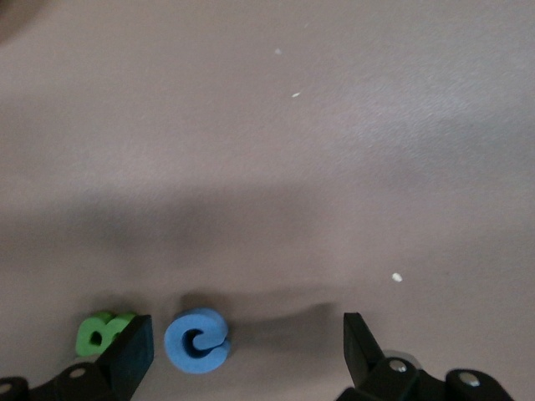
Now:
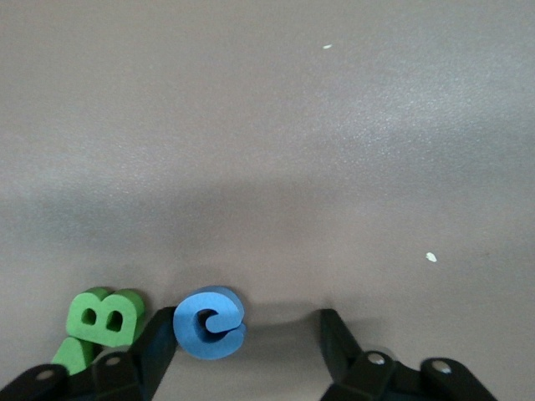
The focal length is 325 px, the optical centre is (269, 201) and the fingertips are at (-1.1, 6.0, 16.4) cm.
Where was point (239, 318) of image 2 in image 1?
[222, 336]
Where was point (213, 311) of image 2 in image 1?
[199, 330]
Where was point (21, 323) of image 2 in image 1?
[36, 345]
